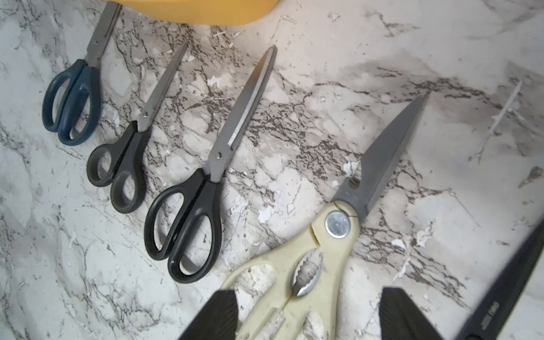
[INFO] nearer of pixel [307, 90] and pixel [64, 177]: pixel [307, 90]
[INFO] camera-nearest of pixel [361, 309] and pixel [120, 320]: pixel [361, 309]
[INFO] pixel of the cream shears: [336, 224]
